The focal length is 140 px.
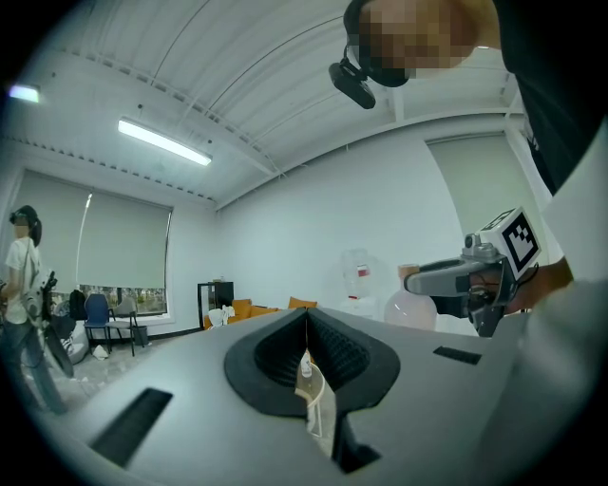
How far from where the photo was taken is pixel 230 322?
202.7 cm

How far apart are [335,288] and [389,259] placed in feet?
2.308

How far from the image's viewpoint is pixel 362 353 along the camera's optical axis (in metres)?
0.054

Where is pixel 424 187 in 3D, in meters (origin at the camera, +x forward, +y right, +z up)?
(1.283, 1.337, 0.588)

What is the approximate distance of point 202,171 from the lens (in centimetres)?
214.1

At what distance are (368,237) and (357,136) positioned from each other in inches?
53.02

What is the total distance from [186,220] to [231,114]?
250.0 cm

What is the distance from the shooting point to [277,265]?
7.087ft

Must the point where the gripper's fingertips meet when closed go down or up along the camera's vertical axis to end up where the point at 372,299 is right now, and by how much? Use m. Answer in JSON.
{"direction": "down", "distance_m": 0.507}

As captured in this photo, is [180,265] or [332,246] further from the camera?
[180,265]

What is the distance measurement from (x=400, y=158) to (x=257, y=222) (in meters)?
2.424

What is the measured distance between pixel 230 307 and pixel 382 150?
3472 mm

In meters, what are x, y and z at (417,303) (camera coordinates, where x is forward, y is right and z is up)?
(0.135, 0.132, -0.075)

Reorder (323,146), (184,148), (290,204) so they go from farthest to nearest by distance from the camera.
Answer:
1. (290,204)
2. (323,146)
3. (184,148)

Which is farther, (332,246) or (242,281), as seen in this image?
(242,281)

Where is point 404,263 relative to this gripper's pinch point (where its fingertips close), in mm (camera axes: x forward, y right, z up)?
(1207, 1032, -195)

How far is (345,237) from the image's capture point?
1.694 metres

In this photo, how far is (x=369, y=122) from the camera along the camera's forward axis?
58.77 inches

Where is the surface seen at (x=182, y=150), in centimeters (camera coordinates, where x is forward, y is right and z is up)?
(120.8, -142.5, 104.7)

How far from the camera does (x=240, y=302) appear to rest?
232.5 cm

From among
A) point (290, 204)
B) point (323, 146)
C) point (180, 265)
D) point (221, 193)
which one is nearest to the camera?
point (323, 146)

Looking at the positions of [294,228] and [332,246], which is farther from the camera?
[294,228]

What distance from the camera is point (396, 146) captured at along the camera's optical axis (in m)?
1.478

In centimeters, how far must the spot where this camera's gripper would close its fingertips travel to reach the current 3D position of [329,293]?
171.7

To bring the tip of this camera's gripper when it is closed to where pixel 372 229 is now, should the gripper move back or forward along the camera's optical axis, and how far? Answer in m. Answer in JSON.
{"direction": "forward", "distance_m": 1.428}

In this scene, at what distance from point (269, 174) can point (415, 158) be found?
2.139 meters

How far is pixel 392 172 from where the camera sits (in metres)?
1.484
